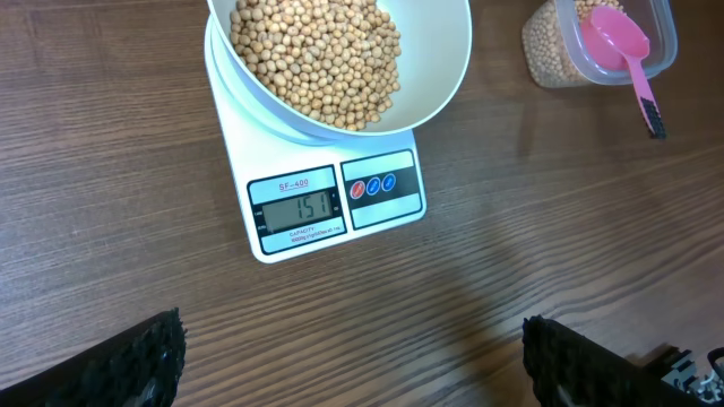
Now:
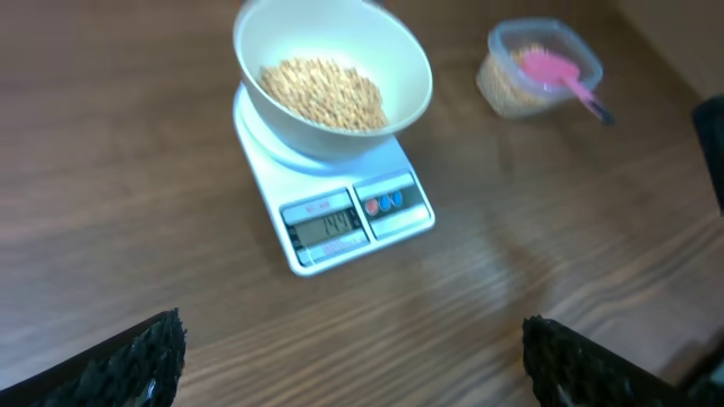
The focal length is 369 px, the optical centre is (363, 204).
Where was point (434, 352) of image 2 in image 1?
[389, 349]
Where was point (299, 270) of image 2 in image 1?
[261, 259]
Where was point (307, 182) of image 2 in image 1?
[286, 150]
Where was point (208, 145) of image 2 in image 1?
[167, 73]
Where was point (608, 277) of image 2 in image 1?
[582, 287]
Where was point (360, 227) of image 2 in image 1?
[339, 214]
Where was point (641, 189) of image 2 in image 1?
[653, 194]
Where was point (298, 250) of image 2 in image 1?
[262, 235]
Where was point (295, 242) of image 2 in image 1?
[261, 225]
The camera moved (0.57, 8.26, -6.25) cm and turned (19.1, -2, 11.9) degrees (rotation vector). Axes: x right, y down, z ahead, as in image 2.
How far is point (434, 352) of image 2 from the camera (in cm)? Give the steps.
In image 1: (389, 349)
Lens distortion: small
Corrected for the turn = (389, 349) rotated by (-19.1, 2, -11.9) degrees = (460, 507)
Shift in y = 507 - 352 = 155 px
Pixels from centre = 507 - 204 = 303 px
Depth = (focal length * move down - pixels from centre * move ahead) / shift = (369 * 8.26 - 303 * (-6.25)) / 155 = (3047.94 - (-1893.75)) / 155 = 4941.69 / 155 = 31.9 cm
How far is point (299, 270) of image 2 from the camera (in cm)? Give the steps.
In image 1: (261, 259)
Lens distortion: small
Corrected for the turn = (261, 259) rotated by (-19.1, 2, -11.9) degrees = (292, 417)
Shift in y = 417 - 270 = 147 px
Pixels from centre = 417 - 204 = 213 px
Depth = (focal length * move down - pixels from centre * move ahead) / shift = (369 * 8.26 - 213 * (-6.25)) / 147 = (3047.94 - (-1331.25)) / 147 = 4379.19 / 147 = 29.8 cm
